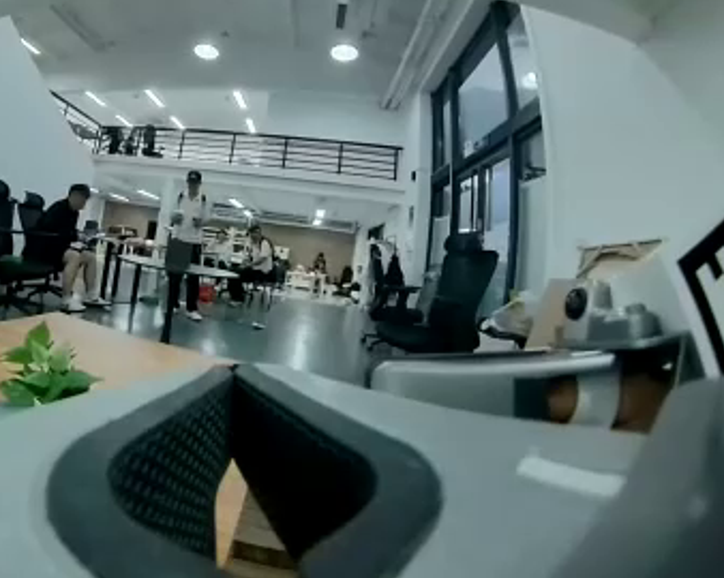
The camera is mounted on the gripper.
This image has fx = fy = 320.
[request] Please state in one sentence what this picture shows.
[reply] The picture shows a wide-angle view of a bright, open office with several people, desks and black chairs, seen past a grey and black gripper in the foreground.
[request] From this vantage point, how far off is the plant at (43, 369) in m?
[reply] approx. 0.38 meters
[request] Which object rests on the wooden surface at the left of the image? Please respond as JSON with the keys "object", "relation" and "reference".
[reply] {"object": "leafy green plant", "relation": "on", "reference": "wooden surface"}
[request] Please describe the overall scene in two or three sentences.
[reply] The scene is a spacious, white-walled interior with a high ceiling, bright lights and an upper level bordered by a dark railing. A person wearing a cap stands near a table while others are seated, and black office chairs are placed around the room. Tall dark-framed windows are on the right, and a grey and black device occupies the foreground.
